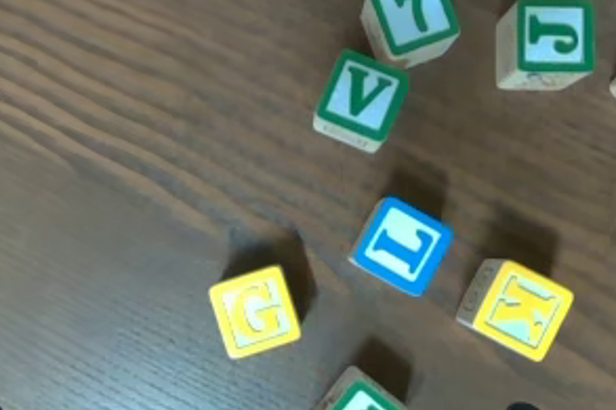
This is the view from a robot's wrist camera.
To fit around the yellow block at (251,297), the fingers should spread 1 in.
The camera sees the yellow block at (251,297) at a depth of 11 in.
